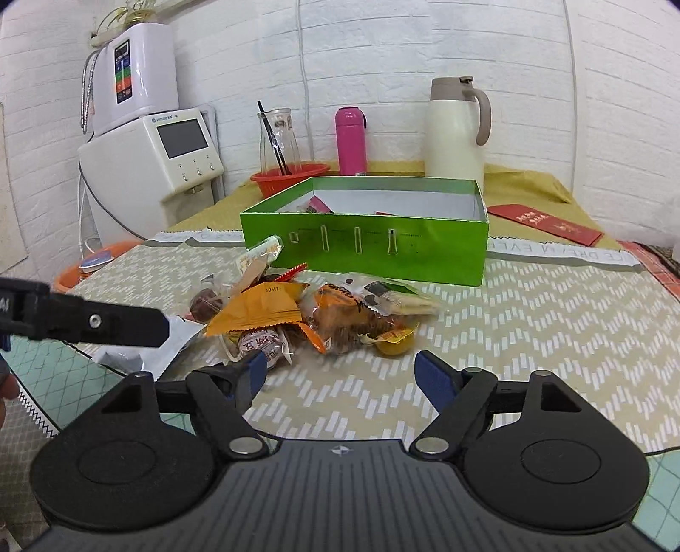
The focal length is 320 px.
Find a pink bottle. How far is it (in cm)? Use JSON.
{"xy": [350, 140], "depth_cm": 64.5}
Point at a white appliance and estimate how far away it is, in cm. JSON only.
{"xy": [157, 153], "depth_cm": 62.7}
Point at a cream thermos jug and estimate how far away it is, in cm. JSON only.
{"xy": [457, 129], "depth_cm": 54.0}
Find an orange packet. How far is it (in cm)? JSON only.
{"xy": [259, 312], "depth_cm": 22.5}
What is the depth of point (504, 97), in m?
0.567
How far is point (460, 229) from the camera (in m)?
0.278
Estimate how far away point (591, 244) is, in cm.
36.7
